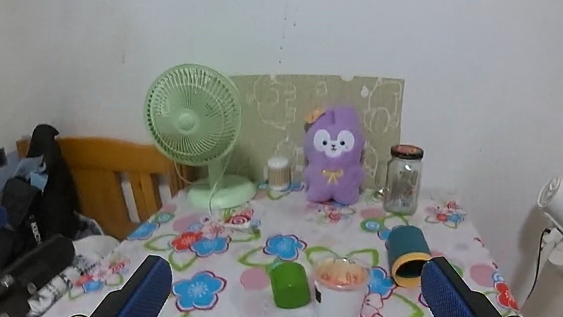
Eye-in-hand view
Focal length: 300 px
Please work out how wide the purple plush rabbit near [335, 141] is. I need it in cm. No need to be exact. 13 cm
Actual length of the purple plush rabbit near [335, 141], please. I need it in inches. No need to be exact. 8 in
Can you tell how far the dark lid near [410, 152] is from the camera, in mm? 581 mm
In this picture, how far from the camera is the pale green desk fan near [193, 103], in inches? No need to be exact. 22 in
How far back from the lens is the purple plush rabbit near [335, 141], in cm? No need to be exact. 67 cm
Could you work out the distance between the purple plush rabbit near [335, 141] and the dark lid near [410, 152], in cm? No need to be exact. 17 cm
